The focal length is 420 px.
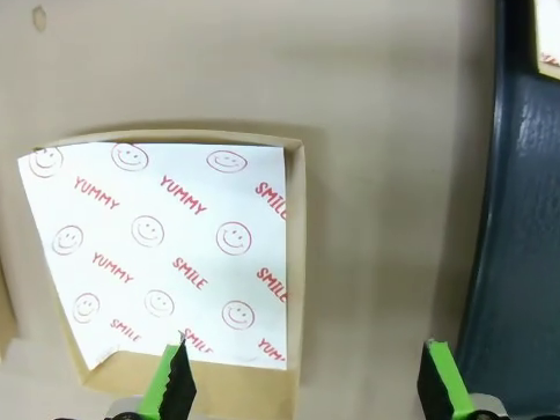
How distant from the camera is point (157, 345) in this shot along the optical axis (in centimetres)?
23.1

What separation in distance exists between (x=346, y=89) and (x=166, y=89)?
83mm

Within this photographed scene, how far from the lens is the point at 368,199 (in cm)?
18.6

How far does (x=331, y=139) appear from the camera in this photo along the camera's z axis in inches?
7.15

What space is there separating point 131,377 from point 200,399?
1.76 inches

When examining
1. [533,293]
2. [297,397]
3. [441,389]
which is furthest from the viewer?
[297,397]

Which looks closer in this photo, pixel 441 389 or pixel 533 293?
pixel 441 389

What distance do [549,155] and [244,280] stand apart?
15.9 cm

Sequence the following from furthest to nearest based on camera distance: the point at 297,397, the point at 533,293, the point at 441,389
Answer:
the point at 297,397 > the point at 533,293 > the point at 441,389

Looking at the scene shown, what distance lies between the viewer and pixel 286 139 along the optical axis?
0.184 m

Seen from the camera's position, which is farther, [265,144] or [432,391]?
[265,144]

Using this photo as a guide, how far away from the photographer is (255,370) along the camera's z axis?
0.726 feet

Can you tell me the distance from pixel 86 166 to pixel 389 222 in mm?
142

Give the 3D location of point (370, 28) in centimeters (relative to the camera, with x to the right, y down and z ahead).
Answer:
(3.8, -7.8, 16.5)

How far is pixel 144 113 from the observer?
0.630 feet

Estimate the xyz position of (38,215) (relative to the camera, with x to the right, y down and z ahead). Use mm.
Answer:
(-116, 1, 179)

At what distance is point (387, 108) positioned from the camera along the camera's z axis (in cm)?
17.3

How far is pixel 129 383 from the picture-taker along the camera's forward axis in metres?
0.218

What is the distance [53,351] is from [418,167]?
25.6 centimetres

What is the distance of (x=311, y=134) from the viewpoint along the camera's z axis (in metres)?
0.183

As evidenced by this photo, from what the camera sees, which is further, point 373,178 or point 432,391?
point 373,178

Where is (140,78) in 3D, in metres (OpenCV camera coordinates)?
(-0.067, -0.063, 0.187)

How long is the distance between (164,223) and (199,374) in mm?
89
